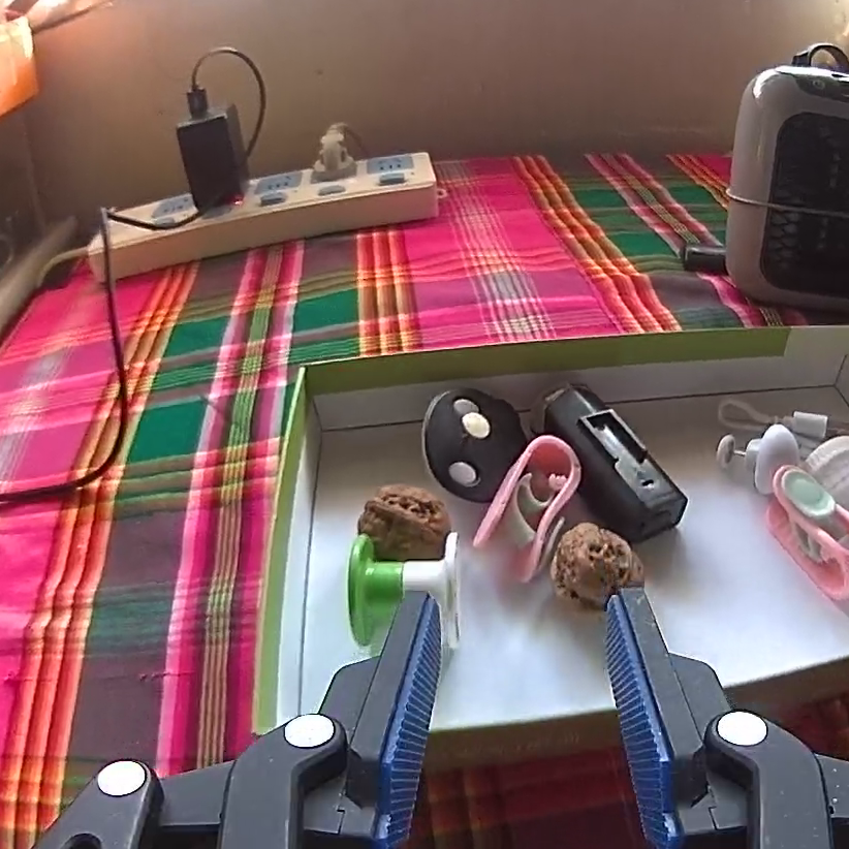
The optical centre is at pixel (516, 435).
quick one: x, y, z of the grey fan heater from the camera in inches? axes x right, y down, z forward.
(6.2, -5.0, 10.9)
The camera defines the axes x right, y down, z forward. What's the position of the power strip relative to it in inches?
(-6.4, -6.0, 14.8)
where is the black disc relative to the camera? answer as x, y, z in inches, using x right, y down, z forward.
(-0.7, 0.0, 8.6)
